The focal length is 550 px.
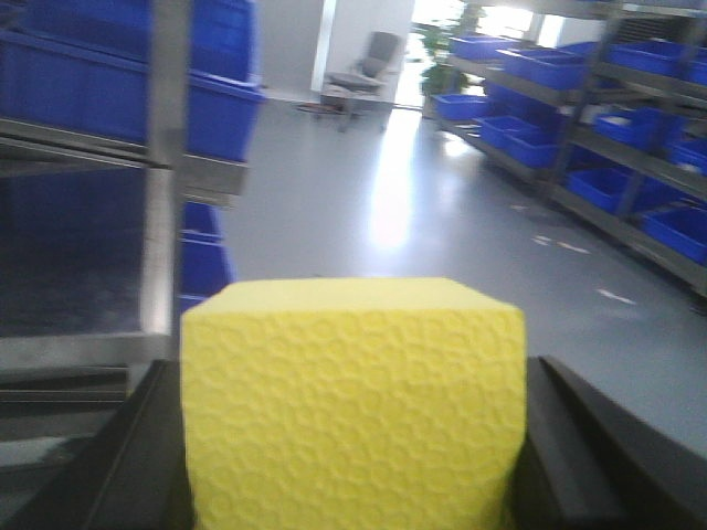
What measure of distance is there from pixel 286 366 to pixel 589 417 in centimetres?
4.7

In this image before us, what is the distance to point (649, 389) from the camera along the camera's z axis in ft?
6.01

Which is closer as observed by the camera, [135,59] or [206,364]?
[206,364]

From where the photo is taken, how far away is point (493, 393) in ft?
0.28

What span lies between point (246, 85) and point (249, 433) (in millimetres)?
1080

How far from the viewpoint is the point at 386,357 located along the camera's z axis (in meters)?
0.08

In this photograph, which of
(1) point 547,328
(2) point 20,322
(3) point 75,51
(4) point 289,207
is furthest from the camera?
(4) point 289,207

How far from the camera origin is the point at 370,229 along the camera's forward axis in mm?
2730

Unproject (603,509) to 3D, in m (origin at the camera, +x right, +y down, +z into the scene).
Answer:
(0.032, 0.034, 0.072)

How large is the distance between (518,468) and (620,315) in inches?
96.04

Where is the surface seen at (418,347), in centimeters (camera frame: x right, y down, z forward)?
(1.0, 1.5, 8.2)

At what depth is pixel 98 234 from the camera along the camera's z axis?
717 mm

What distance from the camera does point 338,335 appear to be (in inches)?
3.18

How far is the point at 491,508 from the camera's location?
0.287ft

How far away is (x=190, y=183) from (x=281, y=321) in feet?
3.49

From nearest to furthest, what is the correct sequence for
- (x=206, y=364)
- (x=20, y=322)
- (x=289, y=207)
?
(x=206, y=364), (x=20, y=322), (x=289, y=207)

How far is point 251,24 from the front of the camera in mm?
1164

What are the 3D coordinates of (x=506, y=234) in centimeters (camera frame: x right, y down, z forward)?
(80.6, -6.7, 289.5)

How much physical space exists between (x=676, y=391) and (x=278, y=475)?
2111mm

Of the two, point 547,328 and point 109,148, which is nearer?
point 109,148

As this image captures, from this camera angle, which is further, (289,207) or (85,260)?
(289,207)

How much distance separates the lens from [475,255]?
102.73 inches
